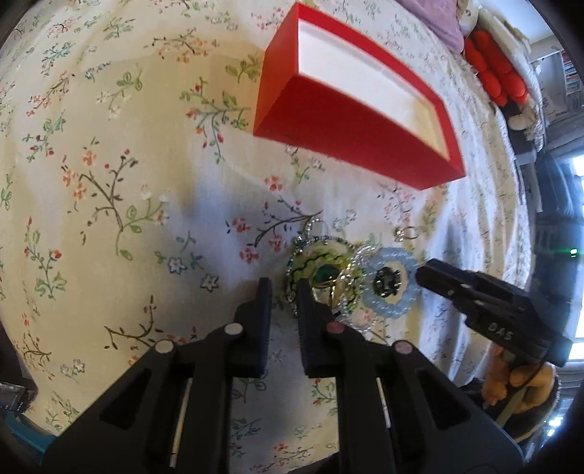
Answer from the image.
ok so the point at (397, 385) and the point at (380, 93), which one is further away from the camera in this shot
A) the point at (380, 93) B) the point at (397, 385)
A) the point at (380, 93)
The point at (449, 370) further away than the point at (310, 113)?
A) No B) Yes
B) Yes
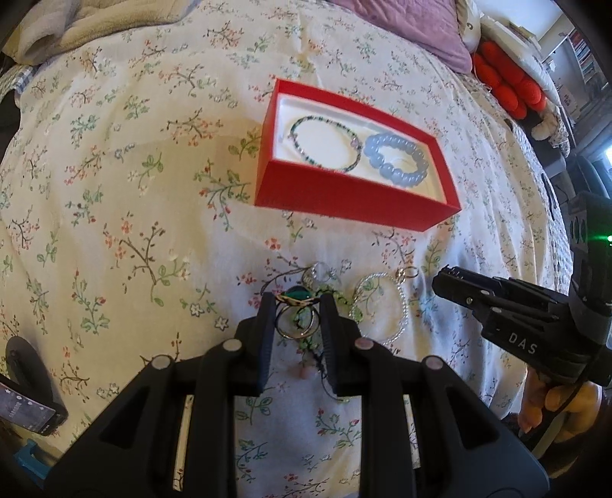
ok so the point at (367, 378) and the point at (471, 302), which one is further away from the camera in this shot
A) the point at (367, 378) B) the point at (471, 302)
B) the point at (471, 302)
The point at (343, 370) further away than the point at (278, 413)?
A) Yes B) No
B) No
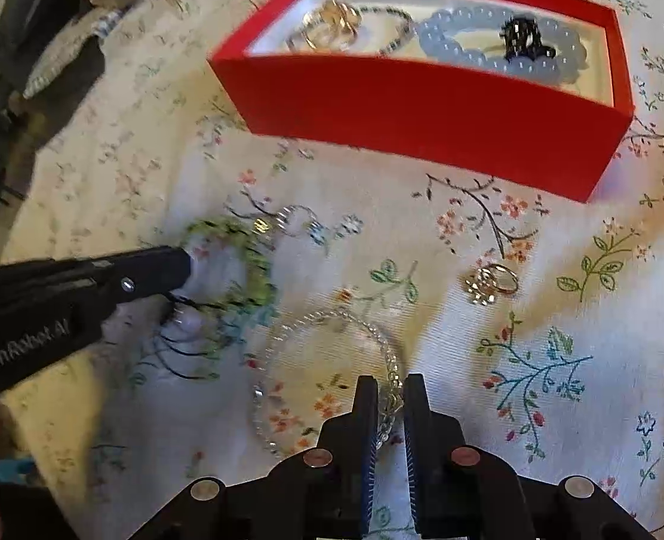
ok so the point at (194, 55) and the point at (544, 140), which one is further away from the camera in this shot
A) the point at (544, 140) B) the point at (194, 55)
B) the point at (194, 55)
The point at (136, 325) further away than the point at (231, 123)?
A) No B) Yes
A) No
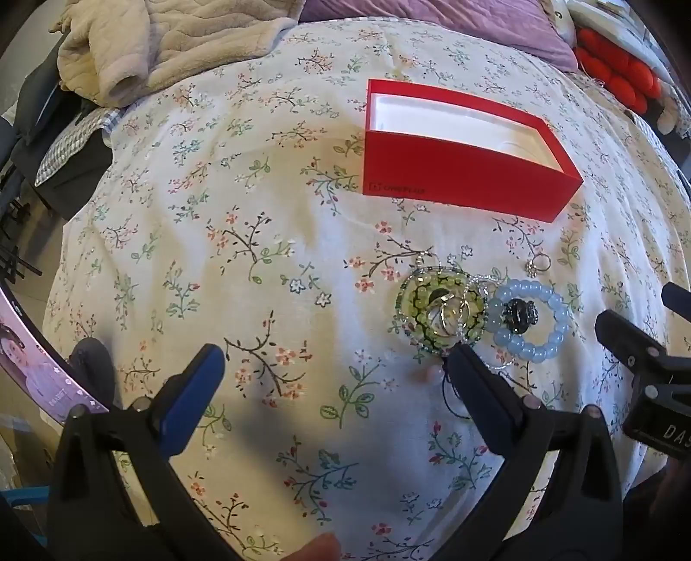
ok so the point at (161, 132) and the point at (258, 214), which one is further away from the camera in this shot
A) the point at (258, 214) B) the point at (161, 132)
B) the point at (161, 132)
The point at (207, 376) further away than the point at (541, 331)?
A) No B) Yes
A) No
